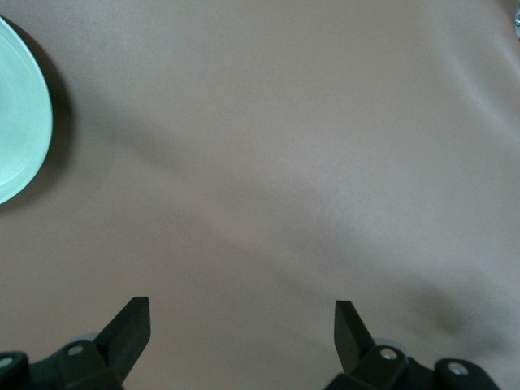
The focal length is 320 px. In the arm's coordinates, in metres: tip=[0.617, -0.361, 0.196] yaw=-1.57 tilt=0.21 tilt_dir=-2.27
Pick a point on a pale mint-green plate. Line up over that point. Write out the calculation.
Pale mint-green plate: at (26, 110)
Spot straight below the gripper: (224, 216)
Offset right in the image ≈ -0.179 m
Offset up in the image ≈ 0.117 m
Image right, in the arm's axes = (cos(yaw), sin(yaw)) = (cos(-1.57), sin(-1.57)) = (0.001, -1.000)
Image up, in the arm's axes = (-sin(yaw), cos(yaw)) = (1.000, 0.001)
Move = offset right × image right + offset up × image up = -0.179 × (0.001, -1.000) + 0.117 × (1.000, 0.001) = (0.117, 0.179) m
Goal = tip + move = (0.617, -0.361) + (0.117, 0.179) = (0.734, -0.182) m
Distance to move = √(0.117² + 0.179²) = 0.214 m
Lined up already (within 0.02 m)? 0.214 ≥ 0.02, so no
